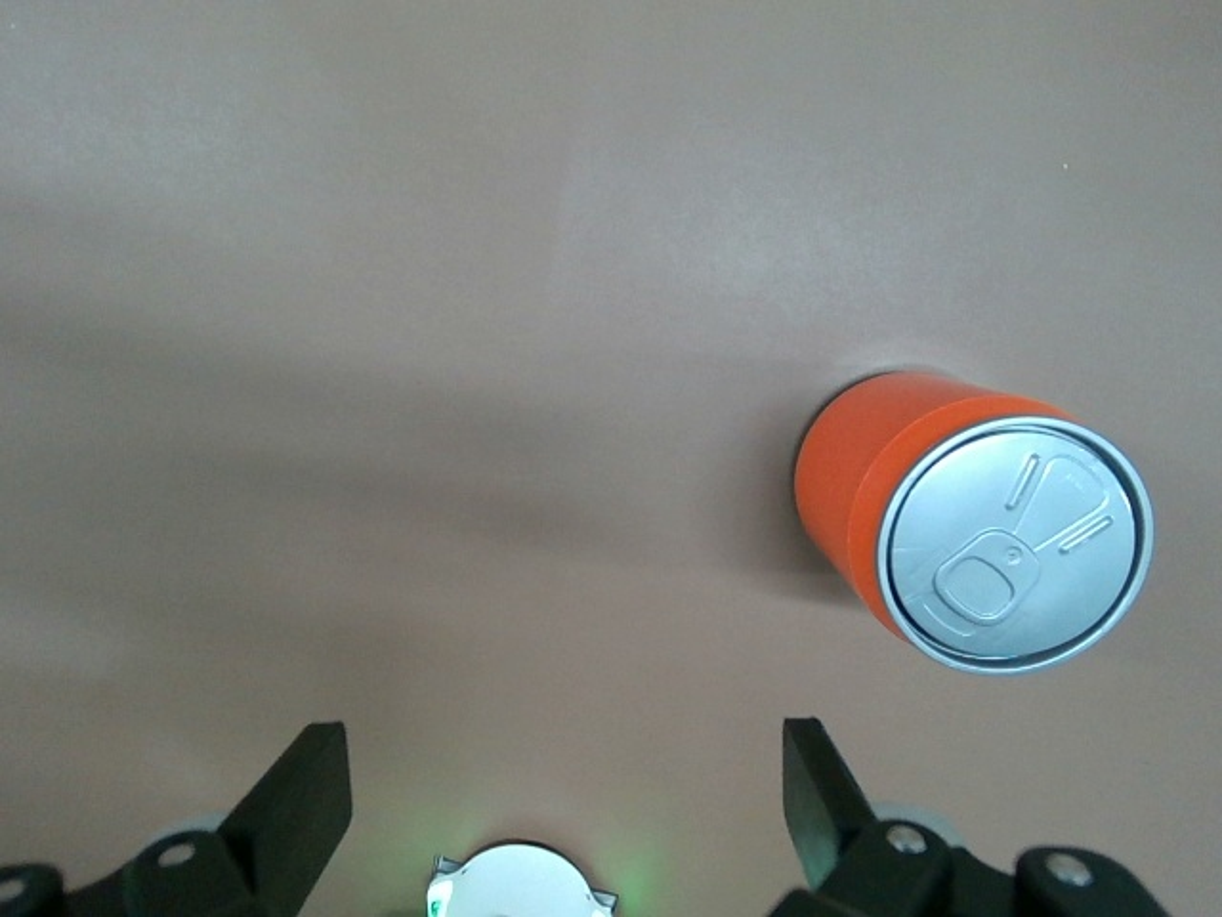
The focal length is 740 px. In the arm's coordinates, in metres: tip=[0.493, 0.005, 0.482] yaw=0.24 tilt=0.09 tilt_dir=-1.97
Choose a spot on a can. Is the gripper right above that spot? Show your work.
Can: at (986, 524)
Spot straight below the gripper: (628, 422)
Error right in the picture ~ 0.223 m
Error up in the picture ~ -0.034 m
Picture right, in the arm's axes = (cos(yaw), sin(yaw)) = (cos(0.24), sin(0.24)) = (0.971, 0.238)
Picture up, in the arm's axes = (-sin(yaw), cos(yaw)) = (-0.238, 0.971)
Move = error right * picture right + error up * picture up = 0.223 * (0.971, 0.238) + (-0.034) * (-0.238, 0.971) = (0.225, 0.020) m
Goal = tip + move = (0.493, 0.005) + (0.225, 0.020) = (0.718, 0.025) m
Distance to move = sqrt(0.225**2 + 0.020**2) = 0.226 m
Lined up (within 0.02 m)? 0.226 >= 0.02, so no
